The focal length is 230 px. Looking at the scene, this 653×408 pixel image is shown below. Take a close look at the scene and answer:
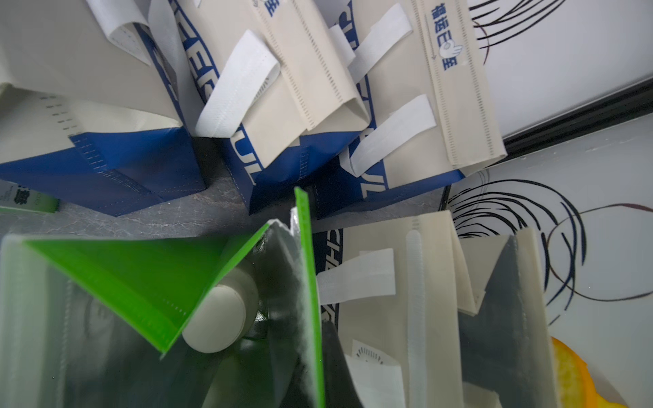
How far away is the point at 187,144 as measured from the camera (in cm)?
18.5

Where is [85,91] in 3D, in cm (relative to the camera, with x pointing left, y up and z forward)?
(10.8, 4.8, 10.5)

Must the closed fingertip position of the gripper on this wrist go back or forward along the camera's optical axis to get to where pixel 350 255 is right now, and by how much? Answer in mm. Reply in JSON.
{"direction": "forward", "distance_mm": 82}

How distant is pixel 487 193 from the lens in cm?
47.1

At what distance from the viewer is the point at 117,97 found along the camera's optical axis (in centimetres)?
11.8

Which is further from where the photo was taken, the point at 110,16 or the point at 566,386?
the point at 566,386

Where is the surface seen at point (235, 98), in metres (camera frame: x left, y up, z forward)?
(0.059, 0.067, 0.158)

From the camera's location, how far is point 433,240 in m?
0.118

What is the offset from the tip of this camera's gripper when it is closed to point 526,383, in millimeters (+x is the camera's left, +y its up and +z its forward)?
(-86, -20, 0)

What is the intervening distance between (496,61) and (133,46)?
18.62 inches

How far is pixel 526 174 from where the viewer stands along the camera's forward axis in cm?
41.8

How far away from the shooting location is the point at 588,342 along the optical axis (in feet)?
0.863

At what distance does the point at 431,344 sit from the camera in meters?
0.106

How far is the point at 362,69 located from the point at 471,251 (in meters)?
0.181

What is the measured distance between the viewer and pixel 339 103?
0.450 ft

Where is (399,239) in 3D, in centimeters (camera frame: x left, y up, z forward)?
(-4.7, -2.0, 13.4)

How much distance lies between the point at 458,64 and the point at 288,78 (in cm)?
13.7

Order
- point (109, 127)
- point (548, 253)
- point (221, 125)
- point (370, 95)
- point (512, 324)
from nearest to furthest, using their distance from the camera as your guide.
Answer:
1. point (512, 324)
2. point (109, 127)
3. point (221, 125)
4. point (370, 95)
5. point (548, 253)

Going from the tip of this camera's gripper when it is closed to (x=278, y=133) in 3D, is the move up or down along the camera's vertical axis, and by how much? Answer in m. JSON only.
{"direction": "up", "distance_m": 0.097}

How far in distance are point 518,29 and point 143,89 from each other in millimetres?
460

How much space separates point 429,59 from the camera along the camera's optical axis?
0.191 metres

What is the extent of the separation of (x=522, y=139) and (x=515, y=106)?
0.211 ft

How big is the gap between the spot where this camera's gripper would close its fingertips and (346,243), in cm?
9.5

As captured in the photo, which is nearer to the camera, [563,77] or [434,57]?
[434,57]

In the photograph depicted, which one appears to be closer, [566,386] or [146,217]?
[566,386]

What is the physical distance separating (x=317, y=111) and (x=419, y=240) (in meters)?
0.095

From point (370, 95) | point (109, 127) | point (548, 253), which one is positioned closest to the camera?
point (109, 127)
